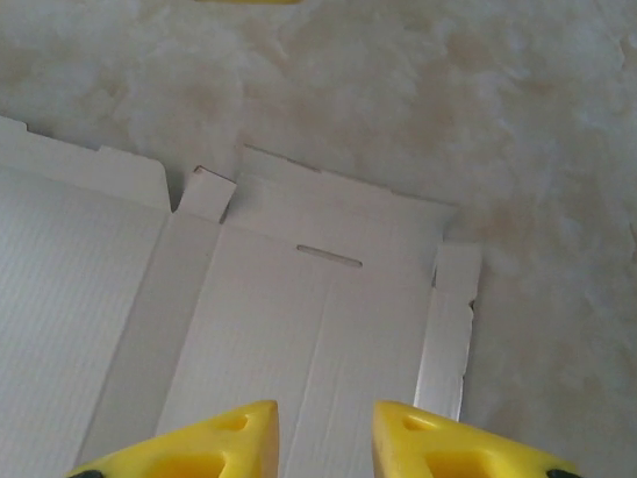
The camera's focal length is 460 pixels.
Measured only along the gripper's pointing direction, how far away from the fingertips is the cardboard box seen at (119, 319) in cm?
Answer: 13.2
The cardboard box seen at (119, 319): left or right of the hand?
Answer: left
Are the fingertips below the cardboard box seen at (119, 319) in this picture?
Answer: yes
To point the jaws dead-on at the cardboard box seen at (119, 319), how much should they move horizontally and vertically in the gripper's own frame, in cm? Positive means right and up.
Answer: -10.8, -6.4
